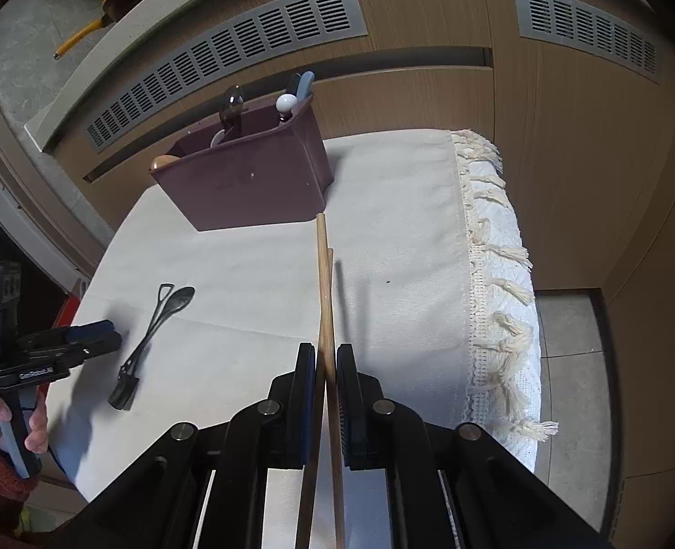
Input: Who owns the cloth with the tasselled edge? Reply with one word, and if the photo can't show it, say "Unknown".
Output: Unknown
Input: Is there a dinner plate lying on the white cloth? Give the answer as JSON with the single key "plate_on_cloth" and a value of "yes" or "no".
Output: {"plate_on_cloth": "no"}
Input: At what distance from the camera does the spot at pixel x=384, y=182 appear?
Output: 28.1 cm
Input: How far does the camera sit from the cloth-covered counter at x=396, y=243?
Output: 22.8 cm
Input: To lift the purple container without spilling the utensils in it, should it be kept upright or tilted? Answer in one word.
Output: Upright
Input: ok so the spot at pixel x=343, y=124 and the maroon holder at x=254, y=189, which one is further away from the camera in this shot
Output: the spot at pixel x=343, y=124
